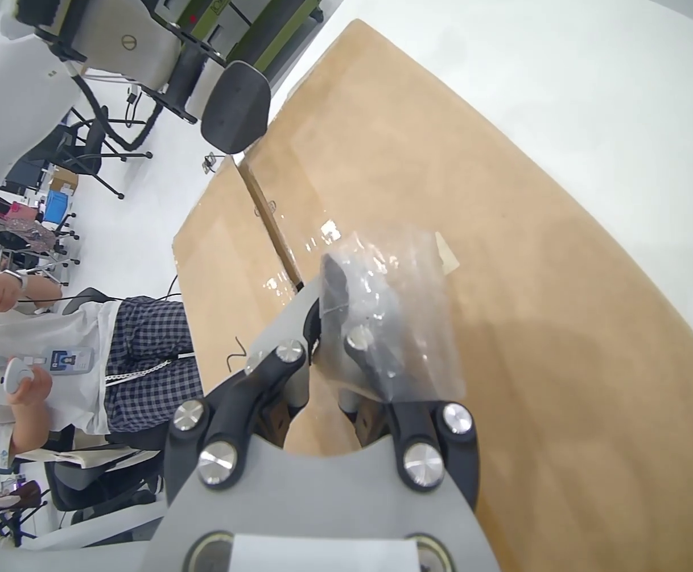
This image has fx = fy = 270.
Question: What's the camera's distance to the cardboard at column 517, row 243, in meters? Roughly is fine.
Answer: 0.10

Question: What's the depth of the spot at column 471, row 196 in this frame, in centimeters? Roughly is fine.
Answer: 11

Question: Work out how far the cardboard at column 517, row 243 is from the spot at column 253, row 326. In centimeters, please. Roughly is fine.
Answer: 15

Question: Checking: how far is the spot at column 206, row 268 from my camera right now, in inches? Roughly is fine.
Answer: 8

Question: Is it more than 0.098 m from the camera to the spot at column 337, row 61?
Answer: Yes

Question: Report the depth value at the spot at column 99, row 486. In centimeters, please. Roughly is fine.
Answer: 92

